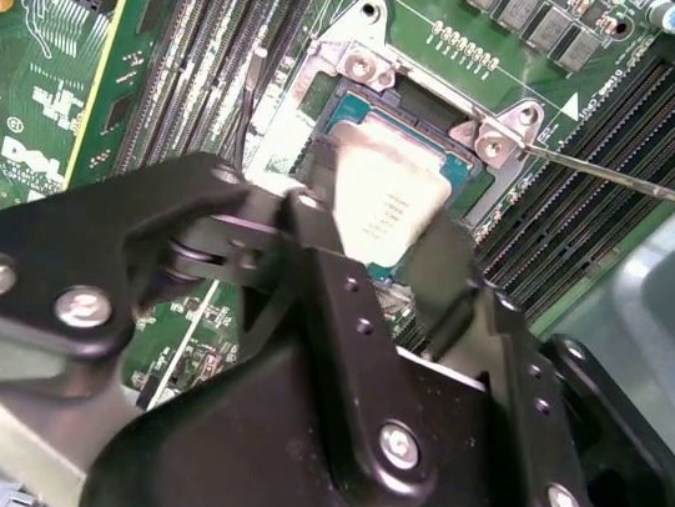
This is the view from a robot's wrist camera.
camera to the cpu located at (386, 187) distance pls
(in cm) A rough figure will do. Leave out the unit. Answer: 15
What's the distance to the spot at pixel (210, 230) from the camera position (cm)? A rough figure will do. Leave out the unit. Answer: 10
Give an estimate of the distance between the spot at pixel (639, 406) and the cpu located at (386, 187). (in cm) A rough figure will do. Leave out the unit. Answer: 10
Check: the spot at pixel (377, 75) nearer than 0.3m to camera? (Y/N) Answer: Y
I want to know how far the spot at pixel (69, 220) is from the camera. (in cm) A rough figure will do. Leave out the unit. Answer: 8
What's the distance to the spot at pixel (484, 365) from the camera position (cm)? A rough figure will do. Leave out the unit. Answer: 10
